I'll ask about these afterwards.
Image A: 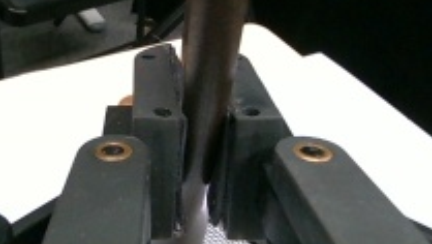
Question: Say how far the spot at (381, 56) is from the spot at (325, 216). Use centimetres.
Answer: That's roughly 116.8 centimeters.

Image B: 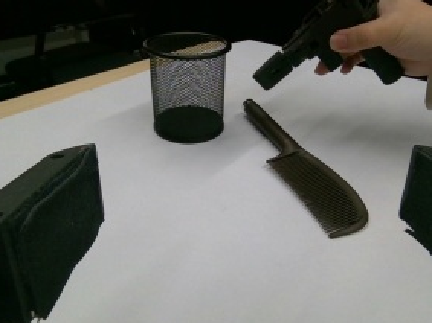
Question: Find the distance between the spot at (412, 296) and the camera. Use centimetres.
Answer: It's roughly 21.8 centimeters from the lens.

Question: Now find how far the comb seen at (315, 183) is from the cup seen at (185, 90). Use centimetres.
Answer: ~15.6 centimeters

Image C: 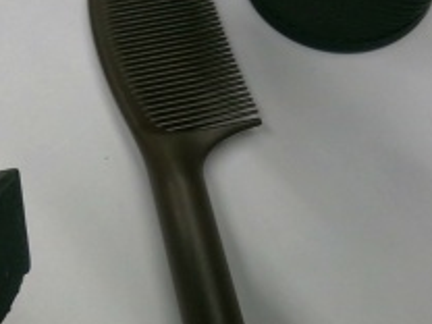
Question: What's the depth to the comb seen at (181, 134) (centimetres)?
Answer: Its depth is about 16.2 centimeters.

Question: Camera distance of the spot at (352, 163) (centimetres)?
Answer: 16.8 centimeters from the camera.

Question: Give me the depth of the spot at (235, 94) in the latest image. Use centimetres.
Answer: That's 17.2 centimeters.

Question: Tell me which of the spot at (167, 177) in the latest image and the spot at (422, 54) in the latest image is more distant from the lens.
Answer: The spot at (422, 54) in the latest image sits farther back.

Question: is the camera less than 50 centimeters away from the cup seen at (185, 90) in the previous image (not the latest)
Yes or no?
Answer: yes

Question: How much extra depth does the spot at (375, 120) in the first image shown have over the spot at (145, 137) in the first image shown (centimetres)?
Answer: Roughly 40.3 centimeters.

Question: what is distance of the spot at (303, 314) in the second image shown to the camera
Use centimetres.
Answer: That's 20.8 centimeters.

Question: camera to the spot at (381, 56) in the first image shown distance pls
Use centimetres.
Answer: I'd estimate 115.3 centimeters.

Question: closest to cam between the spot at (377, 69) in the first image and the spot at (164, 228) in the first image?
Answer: Going with the spot at (164, 228) in the first image.

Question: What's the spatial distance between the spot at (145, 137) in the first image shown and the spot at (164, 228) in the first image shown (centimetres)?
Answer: 1.9 centimeters or so.

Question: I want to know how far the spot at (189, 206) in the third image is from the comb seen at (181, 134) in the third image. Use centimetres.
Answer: I get 2.8 centimeters.

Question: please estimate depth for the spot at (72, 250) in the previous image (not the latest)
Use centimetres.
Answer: The spot at (72, 250) in the previous image (not the latest) sits about 7.9 centimeters away.

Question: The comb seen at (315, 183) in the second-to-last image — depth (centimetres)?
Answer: Approximately 30.5 centimeters.

